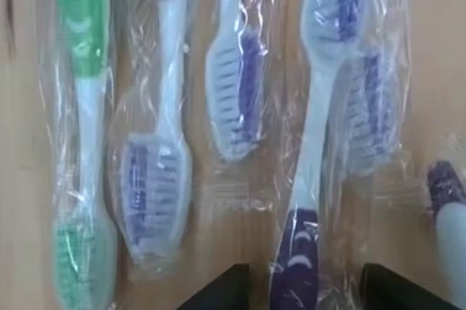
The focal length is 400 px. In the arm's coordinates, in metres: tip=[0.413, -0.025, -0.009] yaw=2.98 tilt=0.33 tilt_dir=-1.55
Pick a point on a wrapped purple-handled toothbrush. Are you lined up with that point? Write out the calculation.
Wrapped purple-handled toothbrush: pixel (292, 263)
Going straight down, the gripper lands at: (313, 281)
Gap right in the picture ~ -0.005 m
Gap up in the picture ~ 0.007 m
Picture right, in the arm's axes = (cos(yaw), sin(yaw)) = (cos(2.98), sin(2.98)) = (-0.987, 0.161)
Picture up, in the arm's axes = (-sin(yaw), cos(yaw)) = (-0.161, -0.987)
Move = gap right * picture right + gap up * picture up = -0.005 * (-0.987, 0.161) + 0.007 * (-0.161, -0.987) = (0.004, -0.008) m
Target = tip + move = (0.413, -0.025) + (0.004, -0.008) = (0.417, -0.033) m
Length of the move = sqrt(0.004**2 + (-0.008)**2) = 0.009 m
Lined up (within 0.02 m)? 0.009 < 0.02, so yes
